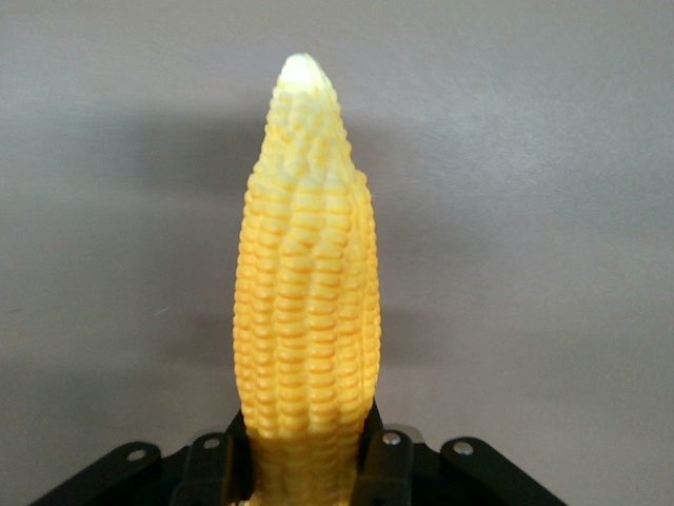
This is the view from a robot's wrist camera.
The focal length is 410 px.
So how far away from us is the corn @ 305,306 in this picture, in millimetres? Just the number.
108
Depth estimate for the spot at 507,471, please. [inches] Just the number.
3.9
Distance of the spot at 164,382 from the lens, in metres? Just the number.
0.214
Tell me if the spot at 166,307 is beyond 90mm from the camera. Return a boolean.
True
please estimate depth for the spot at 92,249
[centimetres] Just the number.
19.6
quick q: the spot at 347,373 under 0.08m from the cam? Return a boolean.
False
